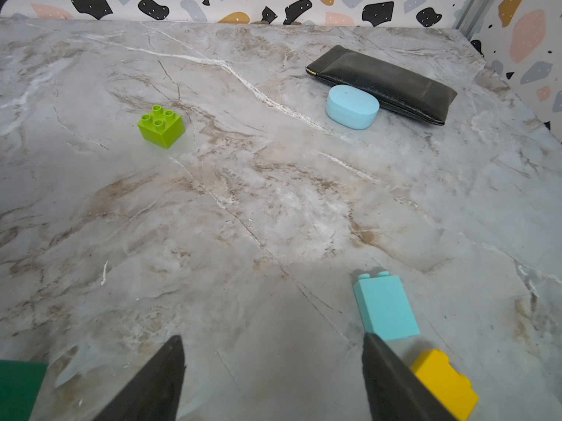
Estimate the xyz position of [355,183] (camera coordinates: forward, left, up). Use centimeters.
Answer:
(25.2, -7.4, 2.5)

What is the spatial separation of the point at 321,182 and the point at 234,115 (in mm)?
131

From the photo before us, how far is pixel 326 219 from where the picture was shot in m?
0.228

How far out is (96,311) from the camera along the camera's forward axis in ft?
0.575

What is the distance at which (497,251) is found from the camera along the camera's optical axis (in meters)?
0.225

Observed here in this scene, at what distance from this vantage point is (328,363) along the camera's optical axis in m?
0.171

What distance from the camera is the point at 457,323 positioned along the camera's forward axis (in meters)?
0.192

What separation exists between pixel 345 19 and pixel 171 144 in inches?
16.13

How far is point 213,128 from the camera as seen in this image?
27.8 centimetres

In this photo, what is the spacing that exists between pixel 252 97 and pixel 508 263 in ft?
1.003

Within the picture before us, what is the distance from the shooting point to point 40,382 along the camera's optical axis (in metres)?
0.152

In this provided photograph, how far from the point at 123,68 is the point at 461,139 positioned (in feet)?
1.435

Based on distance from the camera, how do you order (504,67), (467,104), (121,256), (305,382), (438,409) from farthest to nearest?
1. (504,67)
2. (467,104)
3. (121,256)
4. (305,382)
5. (438,409)

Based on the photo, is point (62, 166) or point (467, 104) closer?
point (62, 166)

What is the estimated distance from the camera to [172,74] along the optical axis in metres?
0.324

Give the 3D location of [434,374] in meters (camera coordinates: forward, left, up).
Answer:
(0.160, -0.096, -0.096)

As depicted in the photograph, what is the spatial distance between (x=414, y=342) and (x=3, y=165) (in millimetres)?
391

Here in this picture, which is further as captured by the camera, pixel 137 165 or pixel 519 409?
pixel 137 165

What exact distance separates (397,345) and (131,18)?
0.589 metres

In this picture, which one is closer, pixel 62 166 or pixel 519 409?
pixel 519 409

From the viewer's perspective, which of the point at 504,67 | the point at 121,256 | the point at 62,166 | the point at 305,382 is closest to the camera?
the point at 305,382

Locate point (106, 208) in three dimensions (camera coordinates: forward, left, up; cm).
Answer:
(21.7, 15.6, 0.2)

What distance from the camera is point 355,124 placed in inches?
11.16
